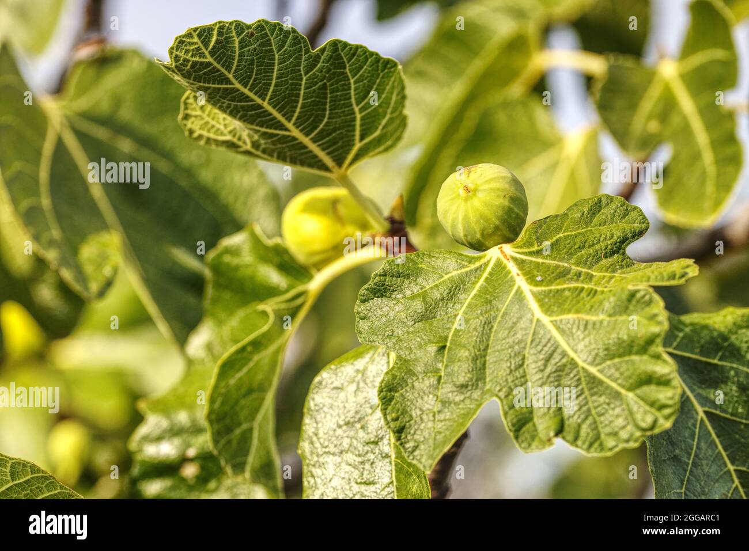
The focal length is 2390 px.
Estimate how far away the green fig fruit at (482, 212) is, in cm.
85.2
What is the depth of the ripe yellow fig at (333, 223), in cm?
91.4
